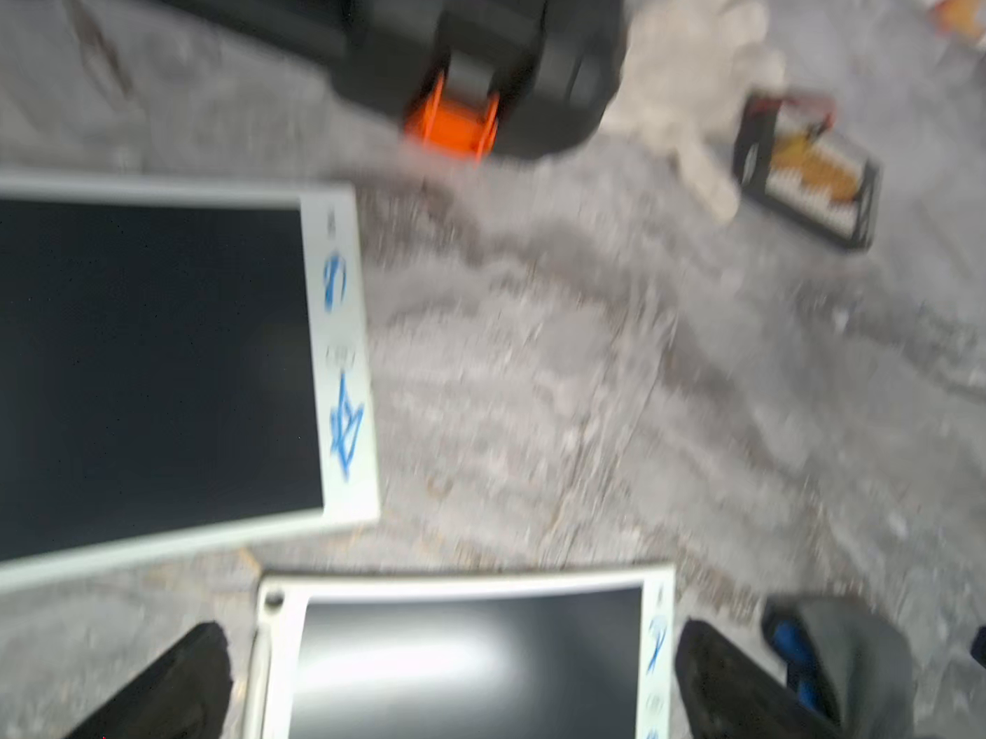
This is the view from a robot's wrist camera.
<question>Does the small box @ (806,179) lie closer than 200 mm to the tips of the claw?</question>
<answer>No</answer>
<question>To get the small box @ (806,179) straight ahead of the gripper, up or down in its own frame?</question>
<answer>Up</answer>
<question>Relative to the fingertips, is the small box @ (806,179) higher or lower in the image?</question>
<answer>Higher</answer>
